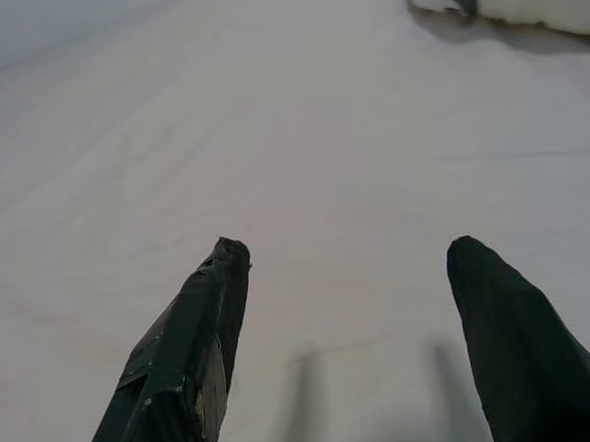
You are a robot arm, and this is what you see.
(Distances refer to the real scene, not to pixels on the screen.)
| d(pixel (120, 138), pixel (376, 272)) | 12.9 inches |
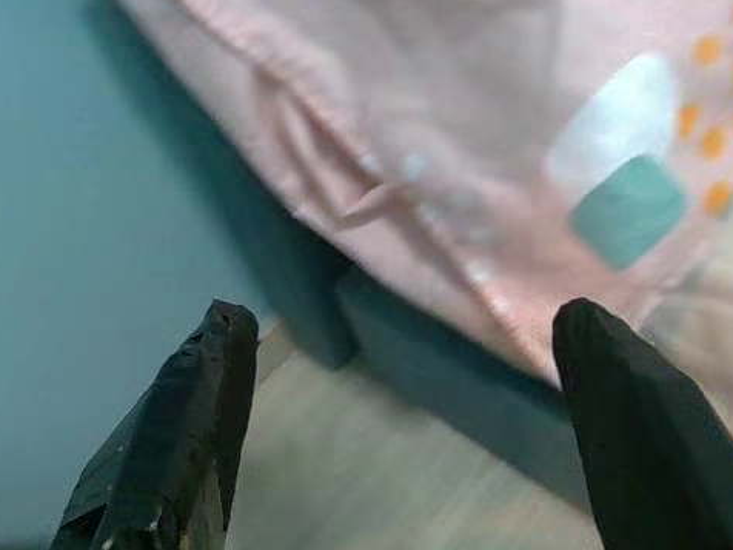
| d(pixel (196, 39), pixel (16, 228)) | 9.4 inches |
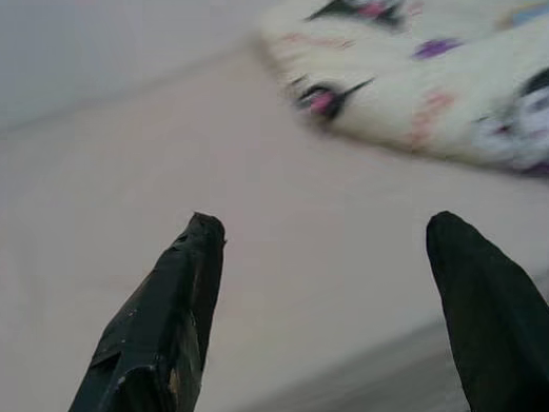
| d(pixel (459, 86), pixel (409, 103)) | 2.8 inches |
